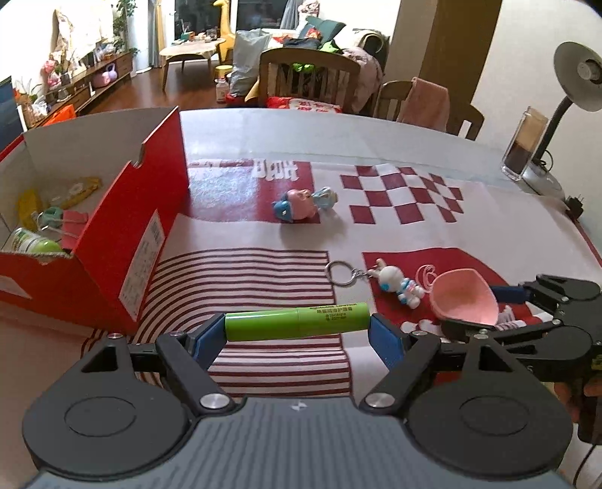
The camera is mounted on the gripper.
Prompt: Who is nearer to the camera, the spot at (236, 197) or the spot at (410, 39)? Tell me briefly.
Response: I'd say the spot at (236, 197).

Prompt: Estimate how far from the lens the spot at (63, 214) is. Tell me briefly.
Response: Depth: 23.0 cm.

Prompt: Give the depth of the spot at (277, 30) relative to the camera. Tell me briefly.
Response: It's roughly 333.0 cm from the lens.

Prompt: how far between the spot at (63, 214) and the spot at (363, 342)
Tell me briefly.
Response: About 33.3 cm, straight-line.

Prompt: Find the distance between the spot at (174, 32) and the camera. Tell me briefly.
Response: Estimated at 314.8 cm.

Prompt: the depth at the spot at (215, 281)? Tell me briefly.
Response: Estimated at 24.3 cm.

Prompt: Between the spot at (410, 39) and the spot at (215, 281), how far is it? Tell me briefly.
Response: 215.1 cm or so.

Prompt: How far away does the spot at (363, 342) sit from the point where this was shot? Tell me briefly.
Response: Estimated at 22.0 cm.

